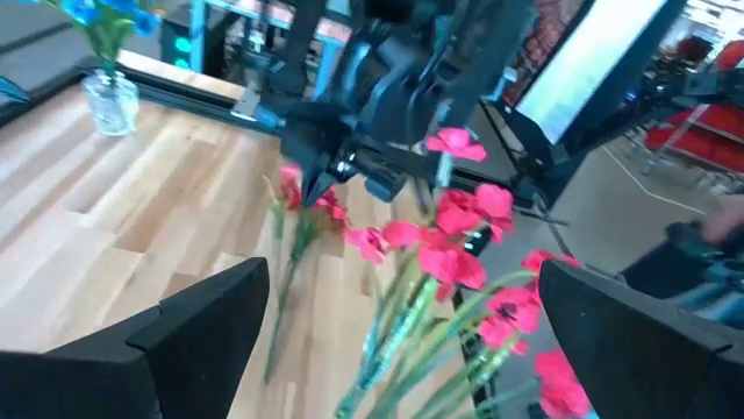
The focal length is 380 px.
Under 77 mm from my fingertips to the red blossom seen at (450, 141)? no
